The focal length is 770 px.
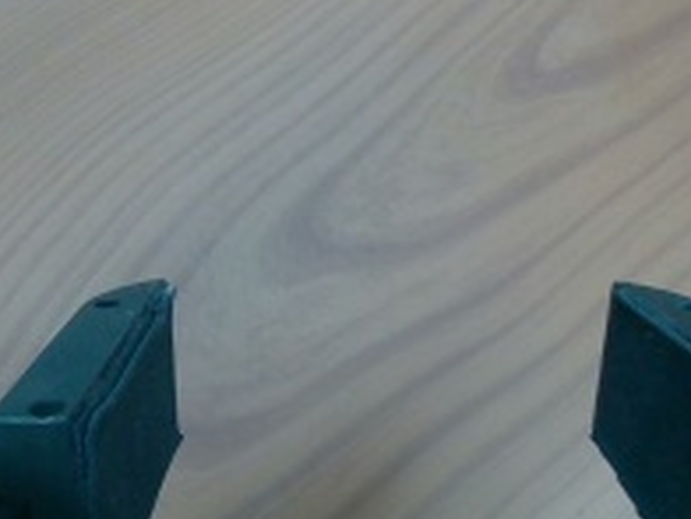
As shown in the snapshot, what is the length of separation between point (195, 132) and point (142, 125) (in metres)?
0.013

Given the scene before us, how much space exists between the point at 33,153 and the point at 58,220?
0.061 ft

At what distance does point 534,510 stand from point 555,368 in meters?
0.031

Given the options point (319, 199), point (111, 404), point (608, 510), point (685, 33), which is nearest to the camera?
point (111, 404)

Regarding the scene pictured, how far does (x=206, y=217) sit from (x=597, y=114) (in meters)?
0.099

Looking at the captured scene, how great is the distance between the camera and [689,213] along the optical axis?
18.5cm

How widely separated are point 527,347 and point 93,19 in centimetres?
13.3

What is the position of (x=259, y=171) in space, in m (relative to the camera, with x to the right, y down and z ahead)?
(-0.021, -0.021, 0.181)

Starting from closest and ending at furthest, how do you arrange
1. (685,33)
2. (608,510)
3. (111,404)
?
(111,404), (608,510), (685,33)

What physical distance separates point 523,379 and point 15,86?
0.452 ft

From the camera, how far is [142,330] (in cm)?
9.0

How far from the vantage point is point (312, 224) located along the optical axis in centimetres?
17.7

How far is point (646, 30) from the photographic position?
0.669 feet

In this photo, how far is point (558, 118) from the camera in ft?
0.631

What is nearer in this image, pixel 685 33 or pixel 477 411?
pixel 477 411

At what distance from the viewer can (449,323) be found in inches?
6.70

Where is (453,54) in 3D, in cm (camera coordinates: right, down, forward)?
(2.7, -5.1, 19.7)

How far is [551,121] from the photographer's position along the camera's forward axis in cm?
19.2

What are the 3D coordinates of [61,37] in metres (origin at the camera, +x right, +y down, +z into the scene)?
(-0.071, -0.055, 0.191)

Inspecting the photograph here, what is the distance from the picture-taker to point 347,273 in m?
0.173

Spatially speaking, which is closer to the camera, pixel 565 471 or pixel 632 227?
pixel 565 471

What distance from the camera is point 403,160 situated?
0.606 feet

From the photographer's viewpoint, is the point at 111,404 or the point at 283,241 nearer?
the point at 111,404
